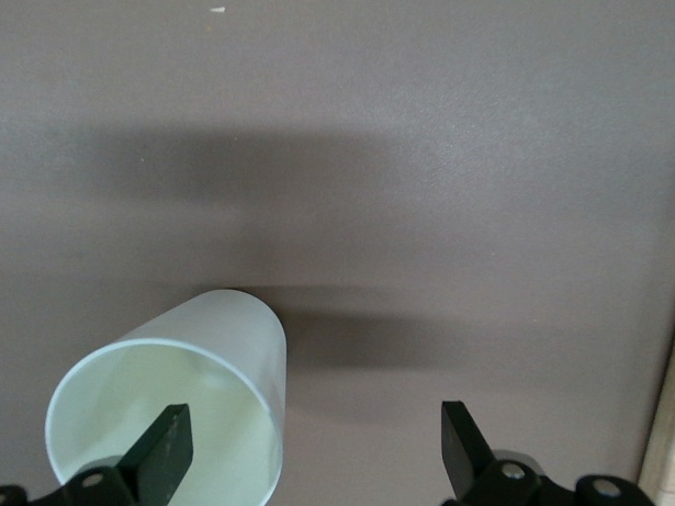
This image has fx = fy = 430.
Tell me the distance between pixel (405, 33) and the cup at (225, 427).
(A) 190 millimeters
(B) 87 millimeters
A
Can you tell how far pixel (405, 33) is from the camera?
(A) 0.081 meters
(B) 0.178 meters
B
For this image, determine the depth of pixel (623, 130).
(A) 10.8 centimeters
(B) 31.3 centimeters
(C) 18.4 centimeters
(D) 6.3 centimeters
C
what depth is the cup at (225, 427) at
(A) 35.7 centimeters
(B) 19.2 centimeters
B
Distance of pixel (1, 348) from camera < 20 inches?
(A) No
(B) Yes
B
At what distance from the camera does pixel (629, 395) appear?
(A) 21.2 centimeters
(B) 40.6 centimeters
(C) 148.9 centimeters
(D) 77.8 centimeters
A
